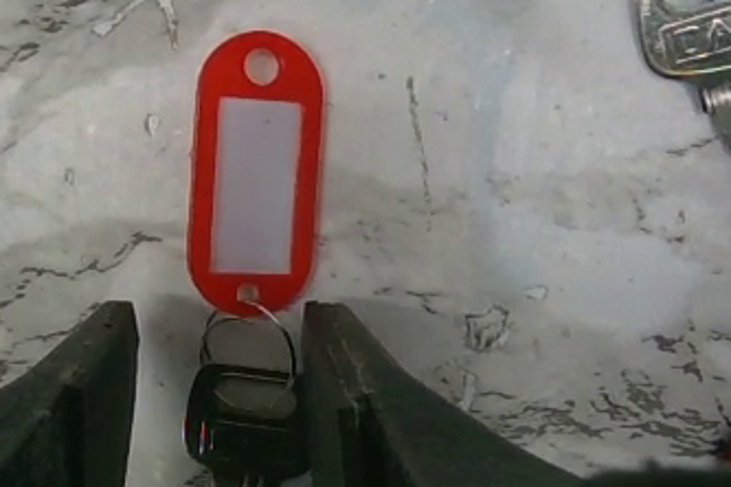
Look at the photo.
depth at the red tag at x=255, y=170 = 15.3 cm
distance from fingertips to the black-headed key at x=242, y=439 = 2.3 cm
side shift to align with the red tag at x=255, y=170 = 0.7 cm right
